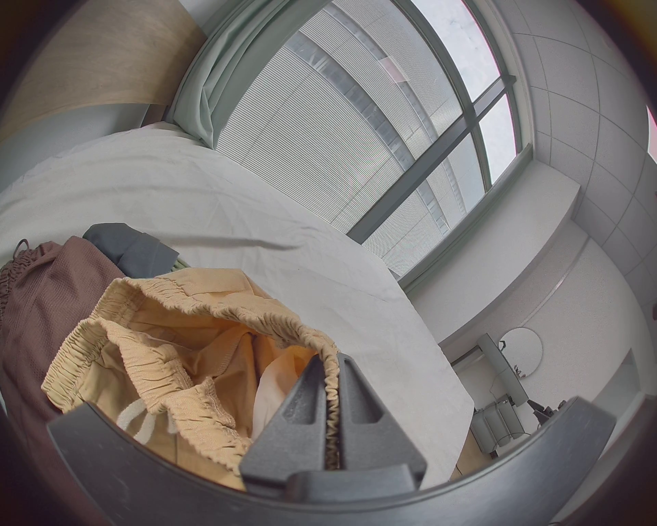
What depth would a depth sensor at the camera report for the spot at 393,309?
(1) 35.2 in (2) 148.5 in (3) 72.3 in
1
Which one is closer up, the spot at 284,149 or the spot at 215,165?
(1) the spot at 215,165 (2) the spot at 284,149
1
What depth would a depth sensor at the camera report for the spot at 264,235?
(1) 13.7 in (2) 20.5 in
2
Range to the spot at 196,158?
(1) 21.5 in (2) 11.1 in (3) 41.5 in
1
Please tell me the depth of the spot at 481,265 as seen from the camera.
(1) 63.6 in (2) 93.2 in
1
